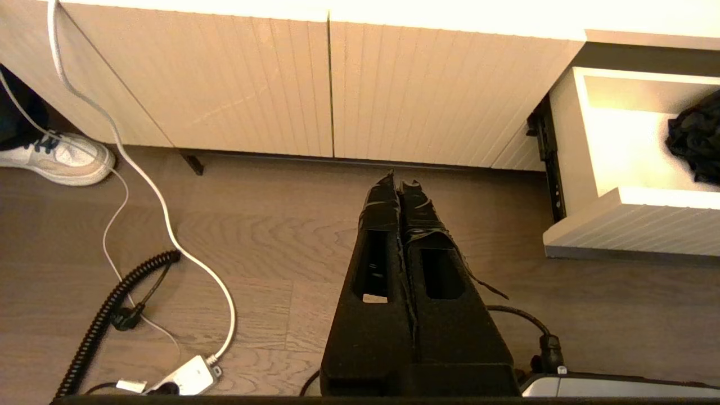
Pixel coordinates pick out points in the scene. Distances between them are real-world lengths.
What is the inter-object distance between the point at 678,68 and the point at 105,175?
1010 millimetres

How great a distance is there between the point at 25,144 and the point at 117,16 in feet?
1.587

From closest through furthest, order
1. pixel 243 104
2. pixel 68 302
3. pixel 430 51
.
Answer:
pixel 430 51 < pixel 243 104 < pixel 68 302

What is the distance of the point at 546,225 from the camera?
792mm

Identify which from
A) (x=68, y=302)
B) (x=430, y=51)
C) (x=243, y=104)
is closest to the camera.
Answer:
(x=430, y=51)

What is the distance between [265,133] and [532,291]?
23.61 inches

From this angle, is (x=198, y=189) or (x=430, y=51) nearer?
(x=430, y=51)

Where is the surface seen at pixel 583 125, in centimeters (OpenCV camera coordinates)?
(27.7, -10.0, 45.4)

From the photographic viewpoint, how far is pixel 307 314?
0.702 meters

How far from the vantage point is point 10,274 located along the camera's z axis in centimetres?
70.8

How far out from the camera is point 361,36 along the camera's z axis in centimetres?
42.5

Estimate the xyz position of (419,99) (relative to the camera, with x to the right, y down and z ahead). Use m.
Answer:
(0.082, -0.153, 0.526)

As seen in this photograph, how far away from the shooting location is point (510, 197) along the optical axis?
0.815 m

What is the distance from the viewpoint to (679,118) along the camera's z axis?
1.693 feet

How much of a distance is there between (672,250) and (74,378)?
0.934 meters

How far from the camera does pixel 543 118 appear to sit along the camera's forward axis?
544 millimetres

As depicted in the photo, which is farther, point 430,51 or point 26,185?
point 26,185

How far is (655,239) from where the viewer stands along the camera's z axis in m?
0.417

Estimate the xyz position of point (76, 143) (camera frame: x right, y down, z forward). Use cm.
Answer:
(-59.0, -12.8, 74.1)

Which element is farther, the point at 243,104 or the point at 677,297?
the point at 677,297

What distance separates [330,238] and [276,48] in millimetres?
415

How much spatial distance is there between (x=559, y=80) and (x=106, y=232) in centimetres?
87.5

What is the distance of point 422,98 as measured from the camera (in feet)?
1.716
